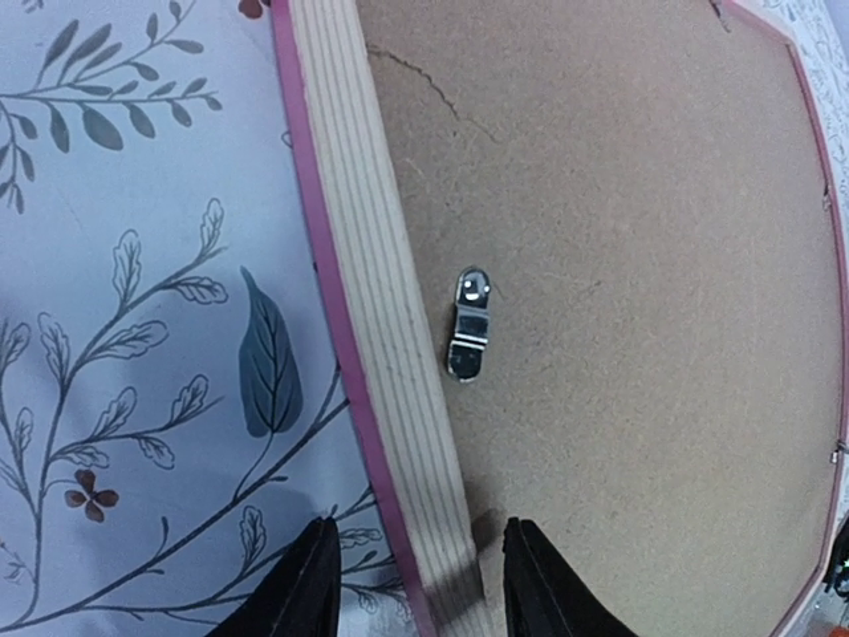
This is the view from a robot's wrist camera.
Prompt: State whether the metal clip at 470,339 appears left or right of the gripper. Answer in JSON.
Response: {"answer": "right"}

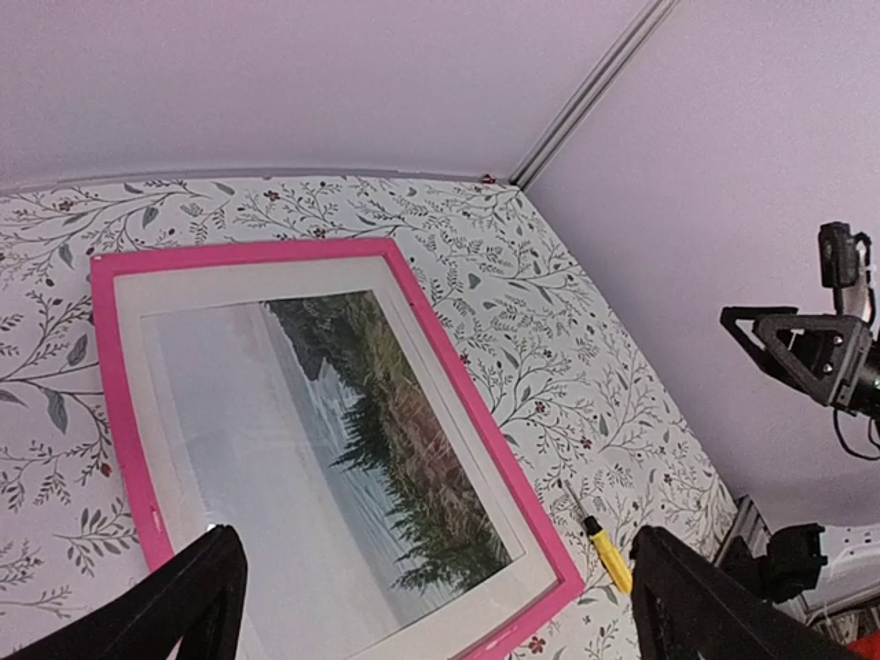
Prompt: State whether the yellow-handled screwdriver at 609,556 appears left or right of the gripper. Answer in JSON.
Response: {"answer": "right"}

